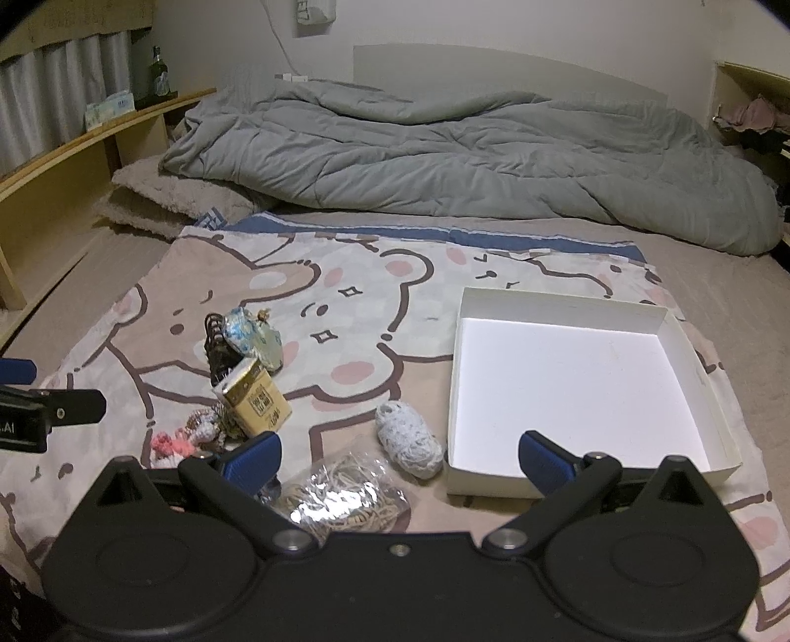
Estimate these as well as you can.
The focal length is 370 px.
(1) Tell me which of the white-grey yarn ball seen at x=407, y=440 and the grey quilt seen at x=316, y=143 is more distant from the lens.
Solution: The grey quilt.
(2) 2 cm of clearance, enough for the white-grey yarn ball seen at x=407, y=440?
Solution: No.
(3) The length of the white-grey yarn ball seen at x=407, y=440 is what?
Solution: 8.3 cm.
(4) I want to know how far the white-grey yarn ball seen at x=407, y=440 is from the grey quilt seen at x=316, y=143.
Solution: 76.1 cm.
